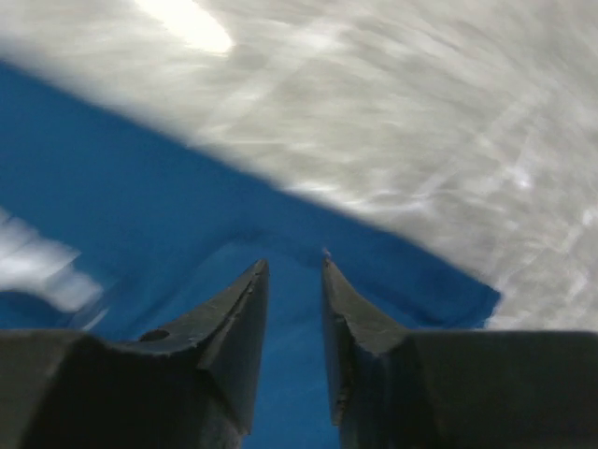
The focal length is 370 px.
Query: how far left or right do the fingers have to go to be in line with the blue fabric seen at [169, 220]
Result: Left: 8.4 cm
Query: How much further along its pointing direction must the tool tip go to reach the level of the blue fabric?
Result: Approximately 7.1 cm
